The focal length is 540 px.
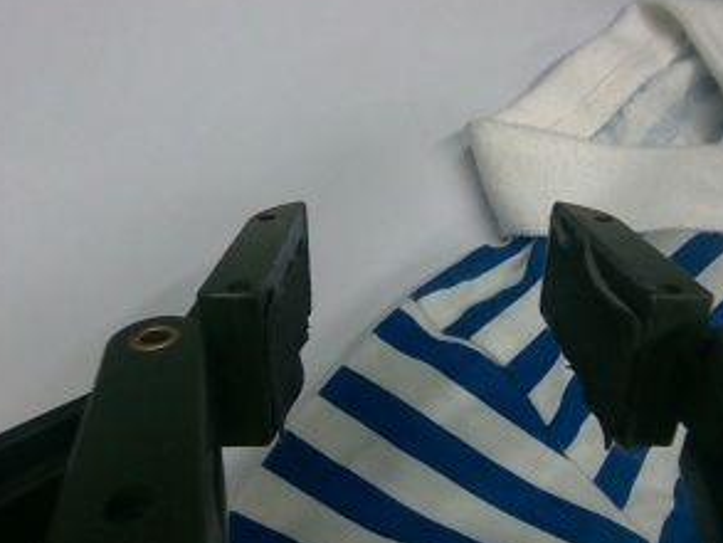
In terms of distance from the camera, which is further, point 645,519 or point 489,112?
point 489,112

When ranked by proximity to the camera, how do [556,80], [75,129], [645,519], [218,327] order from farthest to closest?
[556,80]
[75,129]
[645,519]
[218,327]

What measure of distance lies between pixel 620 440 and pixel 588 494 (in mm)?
58

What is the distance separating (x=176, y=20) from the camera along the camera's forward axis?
6.95 inches

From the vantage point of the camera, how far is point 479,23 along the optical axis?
191 millimetres

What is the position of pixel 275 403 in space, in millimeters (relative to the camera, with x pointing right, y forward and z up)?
(-13, 81, -20)

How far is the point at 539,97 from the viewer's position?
17.5cm

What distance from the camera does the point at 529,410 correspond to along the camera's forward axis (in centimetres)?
13.3

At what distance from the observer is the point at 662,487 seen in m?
0.13

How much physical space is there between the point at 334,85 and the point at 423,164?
0.04m

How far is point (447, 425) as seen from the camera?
13.0 cm

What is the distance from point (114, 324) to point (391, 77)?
11.2 cm

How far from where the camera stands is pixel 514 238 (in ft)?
0.51

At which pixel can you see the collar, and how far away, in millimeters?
(620, 174), 156 millimeters

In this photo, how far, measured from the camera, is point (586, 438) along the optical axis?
0.13 meters

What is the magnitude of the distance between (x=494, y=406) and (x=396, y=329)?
0.103ft

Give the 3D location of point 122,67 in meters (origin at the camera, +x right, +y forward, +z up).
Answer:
(-0.073, 0.166, 0.062)

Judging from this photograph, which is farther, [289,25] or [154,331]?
[289,25]

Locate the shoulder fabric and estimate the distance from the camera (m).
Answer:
(484, 386), 0.134 m
